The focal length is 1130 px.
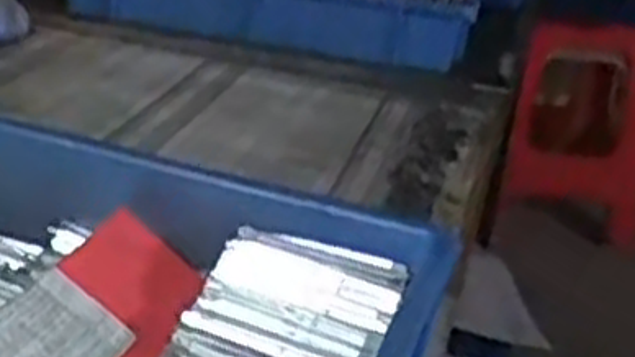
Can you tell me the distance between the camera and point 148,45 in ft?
3.66

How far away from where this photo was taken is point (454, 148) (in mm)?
977

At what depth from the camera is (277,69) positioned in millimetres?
1128

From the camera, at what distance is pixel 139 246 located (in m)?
0.61

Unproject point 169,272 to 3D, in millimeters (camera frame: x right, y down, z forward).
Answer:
(-80, 51, 609)

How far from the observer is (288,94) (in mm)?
1065

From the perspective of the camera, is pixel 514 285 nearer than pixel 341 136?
No

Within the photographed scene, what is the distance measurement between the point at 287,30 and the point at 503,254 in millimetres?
1306

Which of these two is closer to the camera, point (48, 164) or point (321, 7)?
point (48, 164)

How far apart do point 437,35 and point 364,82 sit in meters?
0.13

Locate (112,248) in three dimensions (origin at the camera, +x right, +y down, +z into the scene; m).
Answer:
(-0.108, 0.037, 0.590)

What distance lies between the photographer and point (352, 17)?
3.949 ft

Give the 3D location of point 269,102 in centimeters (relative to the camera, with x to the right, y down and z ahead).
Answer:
(-4.5, -7.0, 104.3)

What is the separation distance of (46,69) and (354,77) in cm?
30.7

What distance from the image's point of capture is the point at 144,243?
61.4 centimetres

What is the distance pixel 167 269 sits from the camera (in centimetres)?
61.0

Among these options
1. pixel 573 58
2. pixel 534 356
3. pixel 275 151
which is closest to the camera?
pixel 275 151

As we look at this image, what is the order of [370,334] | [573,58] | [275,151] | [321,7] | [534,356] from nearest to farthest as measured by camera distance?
[370,334] < [275,151] < [321,7] < [534,356] < [573,58]

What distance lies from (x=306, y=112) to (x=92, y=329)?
511mm

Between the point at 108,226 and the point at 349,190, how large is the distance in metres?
0.35

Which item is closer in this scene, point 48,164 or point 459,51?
point 48,164

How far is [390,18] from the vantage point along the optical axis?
3.898ft

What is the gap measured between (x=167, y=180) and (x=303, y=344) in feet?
0.43
